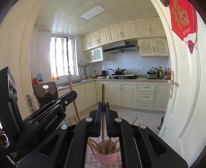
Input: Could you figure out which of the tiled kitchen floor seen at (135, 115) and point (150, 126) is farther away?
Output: the tiled kitchen floor seen at (135, 115)
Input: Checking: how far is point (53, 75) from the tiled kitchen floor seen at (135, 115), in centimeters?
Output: 225.5 centimeters
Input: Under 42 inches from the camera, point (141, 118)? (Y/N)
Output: N
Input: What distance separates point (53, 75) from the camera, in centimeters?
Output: 181.0 centimeters
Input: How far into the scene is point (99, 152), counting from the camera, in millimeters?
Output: 194 millimeters
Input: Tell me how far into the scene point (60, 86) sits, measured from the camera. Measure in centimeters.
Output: 173.7 centimeters
